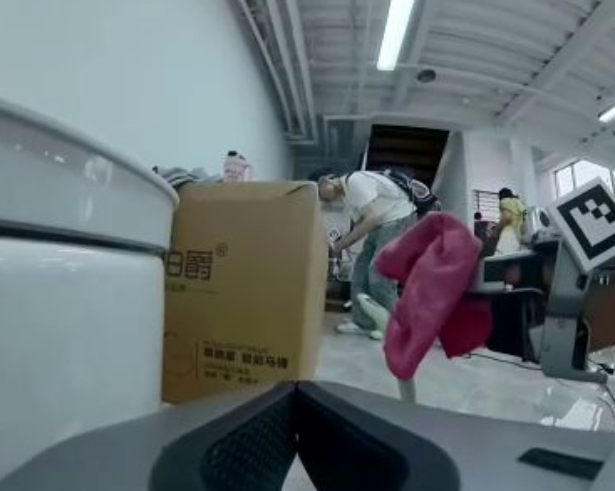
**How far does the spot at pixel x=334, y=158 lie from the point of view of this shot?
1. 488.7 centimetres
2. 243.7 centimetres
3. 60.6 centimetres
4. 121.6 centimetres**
1

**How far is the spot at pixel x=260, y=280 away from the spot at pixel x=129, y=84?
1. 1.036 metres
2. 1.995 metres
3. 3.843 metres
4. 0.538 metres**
1

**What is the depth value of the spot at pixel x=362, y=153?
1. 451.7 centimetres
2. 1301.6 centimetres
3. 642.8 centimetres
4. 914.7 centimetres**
1

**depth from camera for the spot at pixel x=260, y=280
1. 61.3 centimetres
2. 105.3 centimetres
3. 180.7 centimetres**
1

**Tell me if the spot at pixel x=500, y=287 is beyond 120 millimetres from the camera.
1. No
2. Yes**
2

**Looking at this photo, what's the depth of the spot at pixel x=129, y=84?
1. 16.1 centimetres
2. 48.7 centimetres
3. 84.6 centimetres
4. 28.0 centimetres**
3

